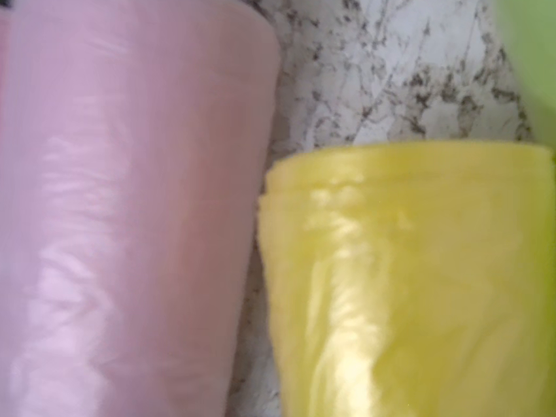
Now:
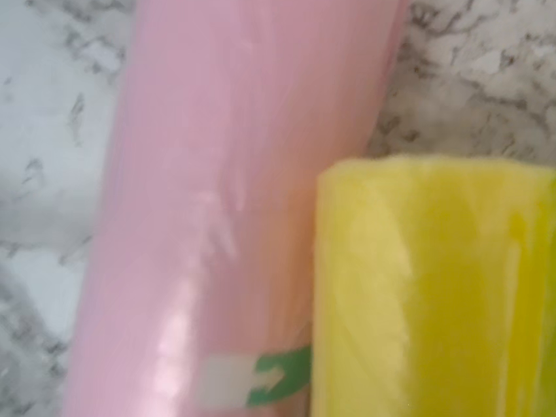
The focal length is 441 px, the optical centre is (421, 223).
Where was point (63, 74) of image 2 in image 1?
out of view
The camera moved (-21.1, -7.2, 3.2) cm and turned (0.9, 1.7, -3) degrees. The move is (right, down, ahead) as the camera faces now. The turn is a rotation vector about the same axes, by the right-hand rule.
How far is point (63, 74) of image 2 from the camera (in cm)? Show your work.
Match in image 1: out of view, so can't triangulate
Estimated depth ~ 13.3 cm
